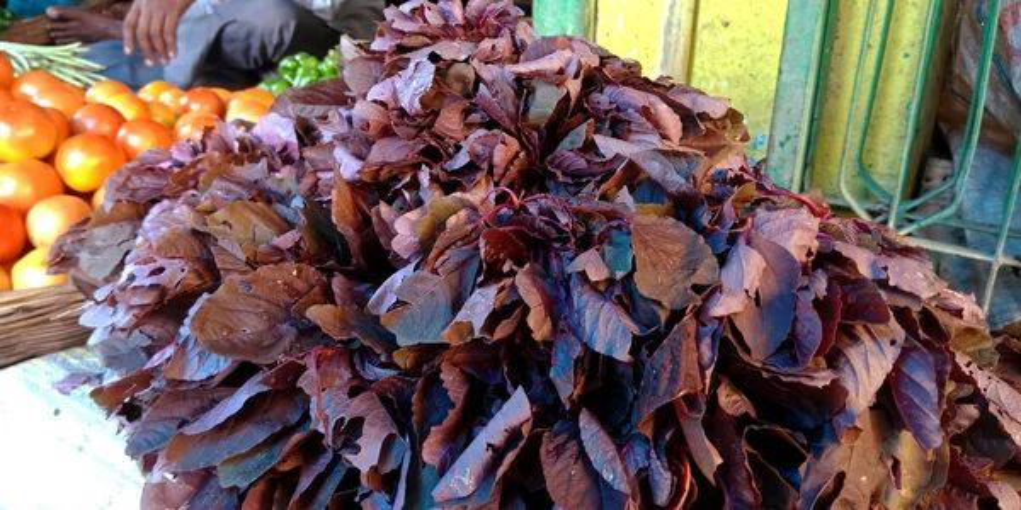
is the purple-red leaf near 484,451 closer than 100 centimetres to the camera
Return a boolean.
true
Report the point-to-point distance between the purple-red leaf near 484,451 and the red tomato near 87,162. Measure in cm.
67.4 centimetres
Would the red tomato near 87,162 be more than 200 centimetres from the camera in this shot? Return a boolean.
false
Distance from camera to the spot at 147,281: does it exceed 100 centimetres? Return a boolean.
false
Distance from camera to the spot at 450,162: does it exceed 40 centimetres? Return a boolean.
true
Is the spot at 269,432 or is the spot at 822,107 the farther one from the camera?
the spot at 822,107
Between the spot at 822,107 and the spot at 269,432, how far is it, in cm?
65.9 centimetres
